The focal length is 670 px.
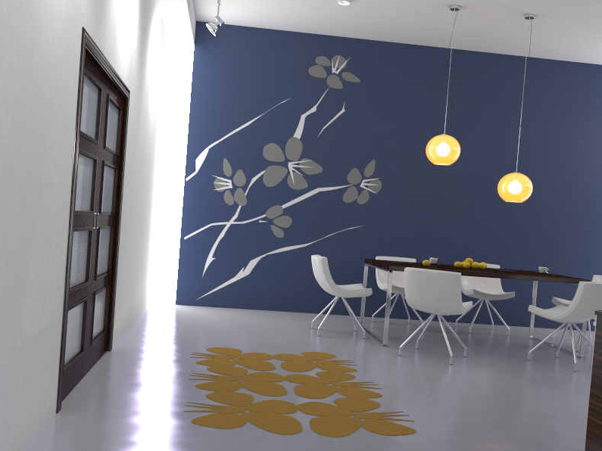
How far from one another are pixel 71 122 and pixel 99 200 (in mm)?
1108

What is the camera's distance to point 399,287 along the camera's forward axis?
7658 mm

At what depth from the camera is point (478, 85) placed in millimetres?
8695

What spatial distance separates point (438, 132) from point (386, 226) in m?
1.38

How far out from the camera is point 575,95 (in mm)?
8848

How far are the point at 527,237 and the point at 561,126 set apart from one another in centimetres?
151

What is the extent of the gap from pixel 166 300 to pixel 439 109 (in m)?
4.26

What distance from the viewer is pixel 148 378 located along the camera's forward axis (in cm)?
446

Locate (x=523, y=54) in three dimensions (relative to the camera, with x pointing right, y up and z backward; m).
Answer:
(2.84, 2.19, -8.66)

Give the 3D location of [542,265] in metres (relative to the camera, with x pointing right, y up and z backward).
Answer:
(3.16, -0.52, -8.83)

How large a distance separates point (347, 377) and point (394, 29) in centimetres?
469

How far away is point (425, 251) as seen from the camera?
28.4 feet

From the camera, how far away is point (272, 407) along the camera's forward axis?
3995 millimetres

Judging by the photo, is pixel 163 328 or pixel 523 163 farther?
pixel 523 163

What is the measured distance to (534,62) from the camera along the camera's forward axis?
8.78 metres

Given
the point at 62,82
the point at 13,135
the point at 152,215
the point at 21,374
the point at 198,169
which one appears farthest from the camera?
the point at 198,169

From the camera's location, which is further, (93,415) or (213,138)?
(213,138)

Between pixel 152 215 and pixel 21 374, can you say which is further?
pixel 152 215

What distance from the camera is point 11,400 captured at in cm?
274

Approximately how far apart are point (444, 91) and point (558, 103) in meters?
1.53

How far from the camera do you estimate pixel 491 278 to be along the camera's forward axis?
8281 millimetres

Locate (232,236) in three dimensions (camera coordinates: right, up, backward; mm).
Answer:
(-859, -138, -8353)

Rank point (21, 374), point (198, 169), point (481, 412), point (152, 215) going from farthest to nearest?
point (198, 169) > point (152, 215) > point (481, 412) > point (21, 374)
